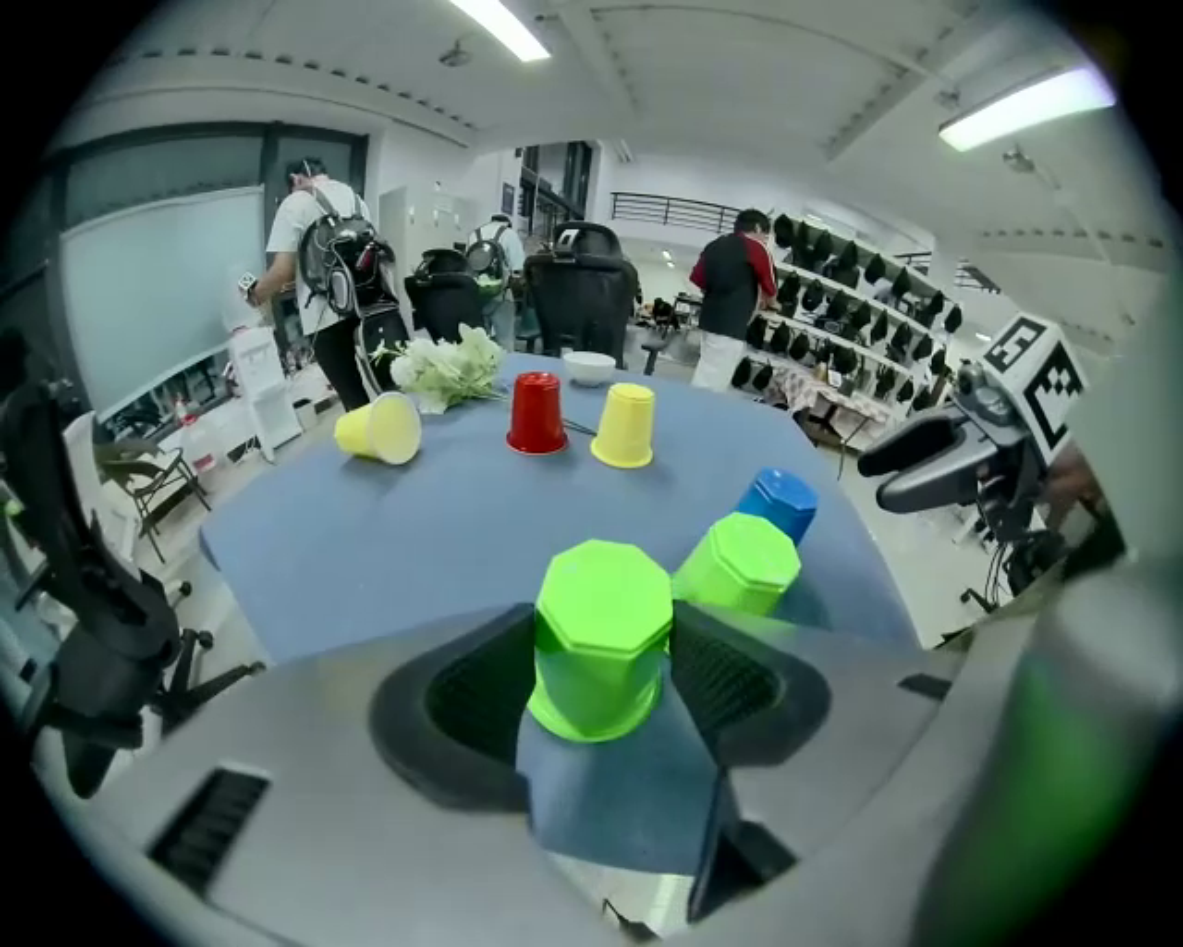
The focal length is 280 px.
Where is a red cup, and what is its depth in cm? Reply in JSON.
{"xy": [536, 418], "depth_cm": 29.6}
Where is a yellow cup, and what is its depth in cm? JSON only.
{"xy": [621, 442], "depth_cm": 29.9}
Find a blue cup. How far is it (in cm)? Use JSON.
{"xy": [779, 498], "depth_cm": 16.3}
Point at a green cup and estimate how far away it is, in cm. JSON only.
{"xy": [605, 607], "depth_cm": 8.6}
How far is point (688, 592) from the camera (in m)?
0.140
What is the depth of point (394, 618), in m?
0.142
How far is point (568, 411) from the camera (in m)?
0.419
